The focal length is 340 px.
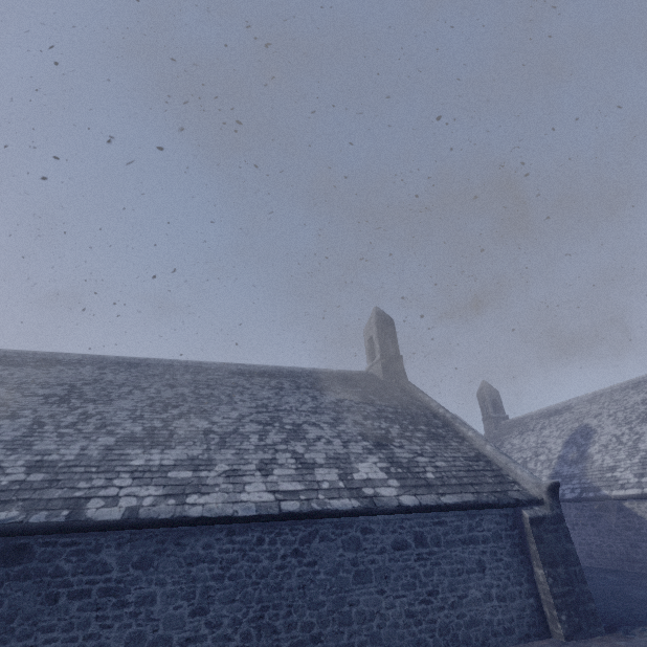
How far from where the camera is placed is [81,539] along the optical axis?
6.40 meters

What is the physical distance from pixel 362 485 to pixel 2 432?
9330 mm

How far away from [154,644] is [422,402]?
11635mm

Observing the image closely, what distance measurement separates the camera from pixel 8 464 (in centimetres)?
749

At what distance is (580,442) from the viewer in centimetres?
1988

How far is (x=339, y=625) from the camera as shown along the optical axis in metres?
6.89

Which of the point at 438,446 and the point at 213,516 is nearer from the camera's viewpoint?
the point at 213,516

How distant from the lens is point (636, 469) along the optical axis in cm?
1556

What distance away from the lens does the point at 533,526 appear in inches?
347

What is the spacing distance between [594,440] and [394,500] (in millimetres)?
17480

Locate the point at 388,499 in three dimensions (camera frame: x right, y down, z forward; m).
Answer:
(1.63, 4.46, 8.38)

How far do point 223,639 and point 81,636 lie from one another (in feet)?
8.04

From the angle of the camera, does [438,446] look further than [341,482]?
Yes

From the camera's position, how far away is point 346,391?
47.8 ft

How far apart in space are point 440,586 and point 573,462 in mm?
16152

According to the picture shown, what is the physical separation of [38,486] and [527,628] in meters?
11.5

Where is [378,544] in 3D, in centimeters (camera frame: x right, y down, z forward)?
(128, 523, 784)

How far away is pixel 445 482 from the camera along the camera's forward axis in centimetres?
950

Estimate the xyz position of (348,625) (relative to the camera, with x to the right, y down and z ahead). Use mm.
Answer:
(507, 6310, 6935)

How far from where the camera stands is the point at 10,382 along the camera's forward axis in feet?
36.6

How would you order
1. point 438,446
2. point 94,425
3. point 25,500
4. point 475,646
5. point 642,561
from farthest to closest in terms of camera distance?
point 642,561
point 438,446
point 94,425
point 475,646
point 25,500

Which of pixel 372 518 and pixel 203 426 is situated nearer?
pixel 372 518

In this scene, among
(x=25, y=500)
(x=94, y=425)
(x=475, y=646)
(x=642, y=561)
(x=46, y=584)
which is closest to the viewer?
(x=46, y=584)
